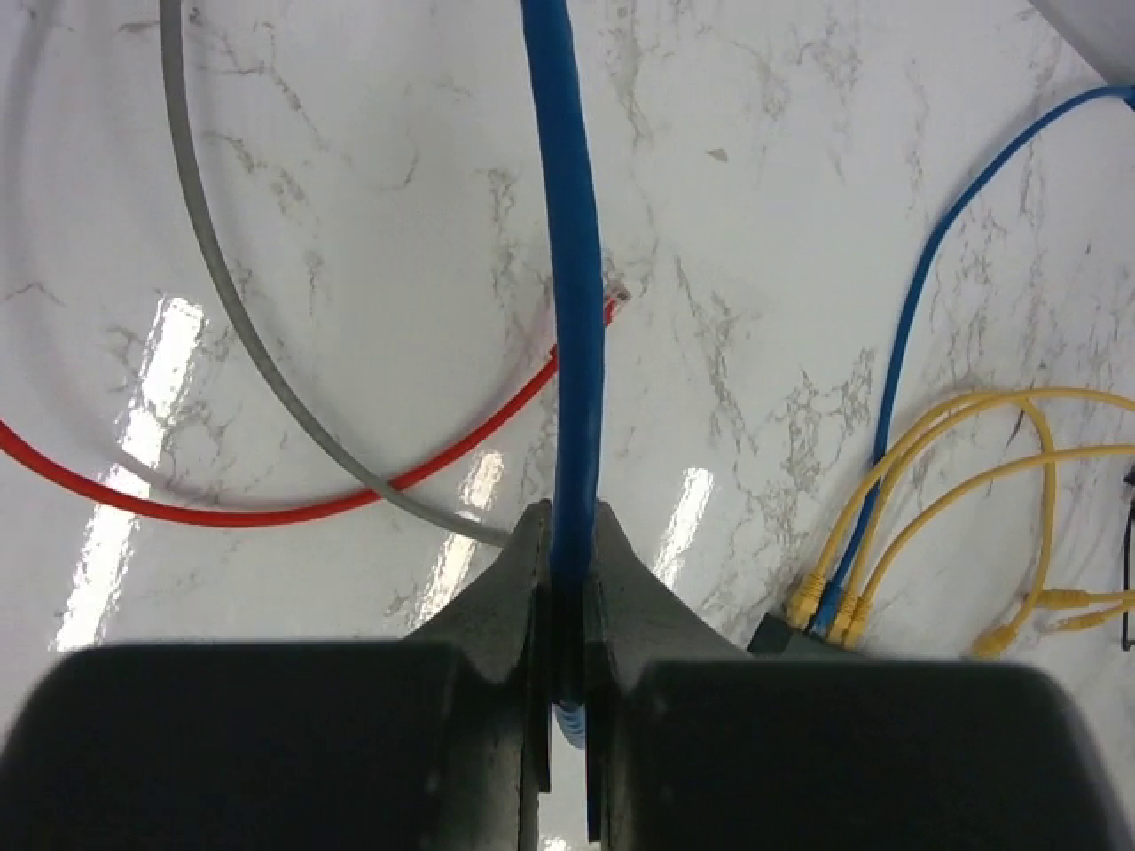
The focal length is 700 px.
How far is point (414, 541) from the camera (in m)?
0.317
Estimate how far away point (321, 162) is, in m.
0.269
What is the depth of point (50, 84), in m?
0.231
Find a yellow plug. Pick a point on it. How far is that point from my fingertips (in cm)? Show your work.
Where the fingertips would meet: at (570, 515), depth ~ 14.9 cm
Yellow plug: at (806, 601), depth ~ 40.4 cm
Forward = object depth - fingertip depth = 40.4 - 14.9 = 25.5 cm
Right of the fingertips ~ 13.4 cm
Down from the fingertips ~ 8.3 cm
Distance = sqrt(forward**2 + right**2 + down**2) = sqrt(25.5**2 + 13.4**2 + 8.3**2) = 30.0 cm
